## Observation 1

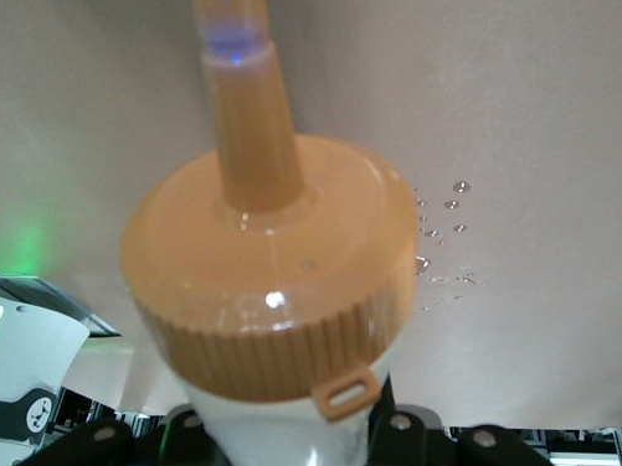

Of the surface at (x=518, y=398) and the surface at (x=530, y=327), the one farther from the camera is the surface at (x=518, y=398).
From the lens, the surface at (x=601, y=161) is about 0.309 metres away.
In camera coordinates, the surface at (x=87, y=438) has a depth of 0.114 metres.
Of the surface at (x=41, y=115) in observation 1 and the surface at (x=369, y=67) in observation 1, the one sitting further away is the surface at (x=41, y=115) in observation 1.
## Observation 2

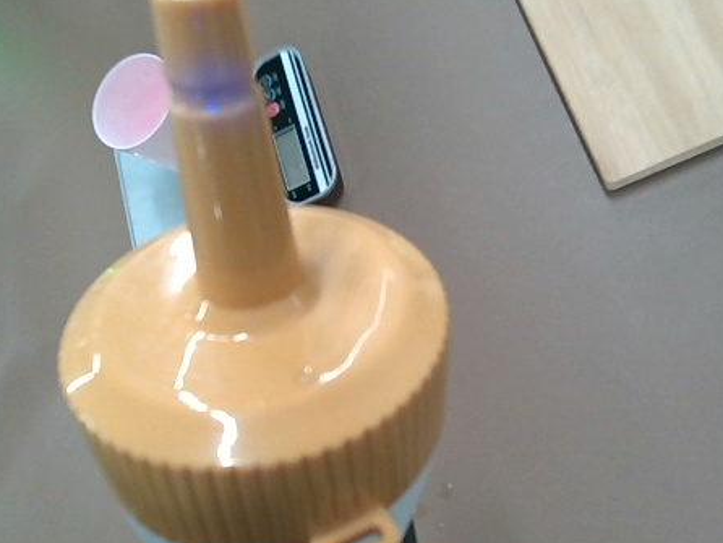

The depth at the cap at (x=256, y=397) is 0.074 metres.
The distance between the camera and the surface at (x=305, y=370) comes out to 0.076 metres.
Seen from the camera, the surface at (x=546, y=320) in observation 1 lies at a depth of 0.547 metres.
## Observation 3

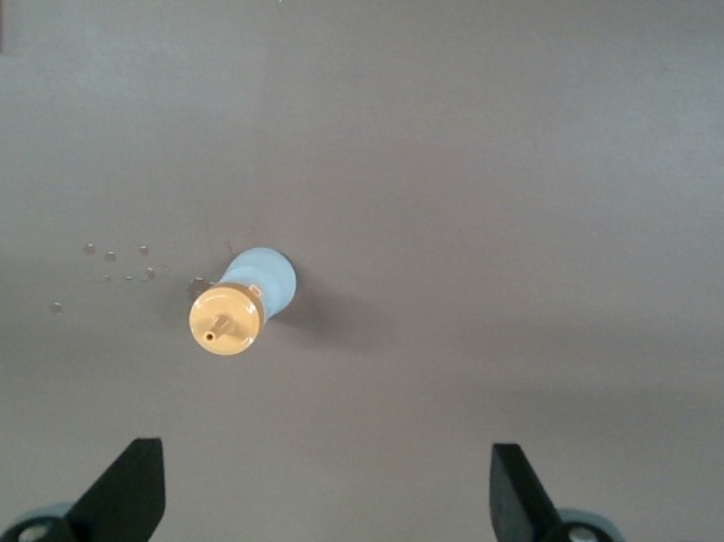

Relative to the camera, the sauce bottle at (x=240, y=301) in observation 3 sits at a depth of 0.413 metres.
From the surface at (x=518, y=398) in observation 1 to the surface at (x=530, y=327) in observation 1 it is 0.373 metres.
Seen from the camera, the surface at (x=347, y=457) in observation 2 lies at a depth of 0.072 metres.
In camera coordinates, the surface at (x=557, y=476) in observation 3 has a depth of 0.606 metres.
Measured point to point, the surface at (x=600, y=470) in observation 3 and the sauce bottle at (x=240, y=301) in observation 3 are 0.440 metres apart.
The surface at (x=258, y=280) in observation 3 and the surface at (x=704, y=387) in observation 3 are 0.474 metres apart.
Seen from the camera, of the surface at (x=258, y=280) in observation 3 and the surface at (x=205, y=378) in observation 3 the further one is the surface at (x=205, y=378) in observation 3.
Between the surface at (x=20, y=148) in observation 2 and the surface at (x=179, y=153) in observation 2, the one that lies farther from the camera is the surface at (x=20, y=148) in observation 2.
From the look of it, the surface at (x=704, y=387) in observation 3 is 0.581 metres from the camera.
